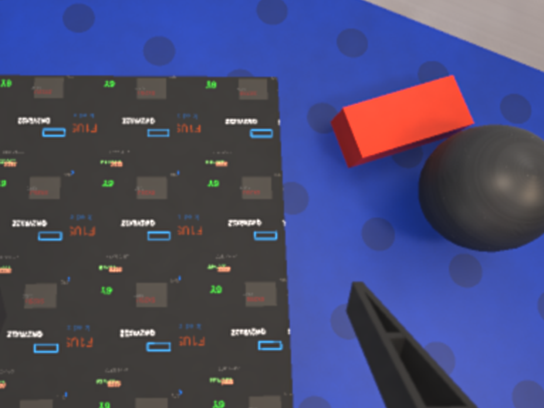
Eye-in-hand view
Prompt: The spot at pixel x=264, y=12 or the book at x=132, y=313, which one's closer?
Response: The book at x=132, y=313

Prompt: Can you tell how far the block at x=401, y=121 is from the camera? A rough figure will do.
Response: About 303 mm

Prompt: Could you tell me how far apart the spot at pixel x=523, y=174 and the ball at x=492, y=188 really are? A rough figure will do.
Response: About 14 mm

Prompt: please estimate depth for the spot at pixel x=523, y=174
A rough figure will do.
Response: About 259 mm

